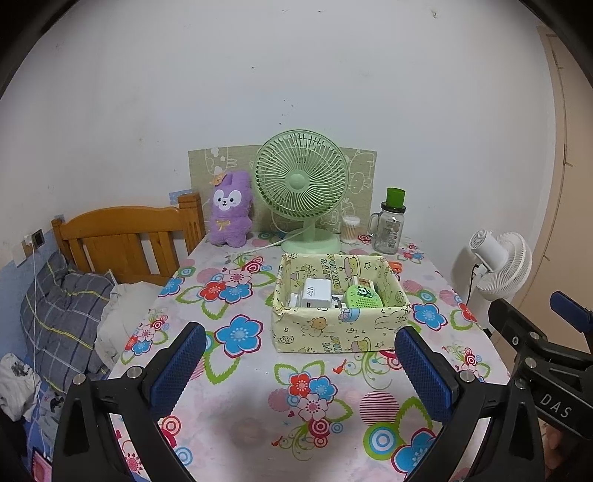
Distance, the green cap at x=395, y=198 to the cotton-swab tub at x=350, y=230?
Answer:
approximately 6.8 inches
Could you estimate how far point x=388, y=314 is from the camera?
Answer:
approximately 11.5 inches
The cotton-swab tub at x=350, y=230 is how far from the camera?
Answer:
approximately 26.6 inches
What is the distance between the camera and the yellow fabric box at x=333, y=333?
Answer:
approximately 12.1 inches
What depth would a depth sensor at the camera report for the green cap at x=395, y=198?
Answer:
approximately 22.1 inches
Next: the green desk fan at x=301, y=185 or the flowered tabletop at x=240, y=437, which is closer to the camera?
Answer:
the flowered tabletop
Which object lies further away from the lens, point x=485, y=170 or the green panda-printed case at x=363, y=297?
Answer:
point x=485, y=170
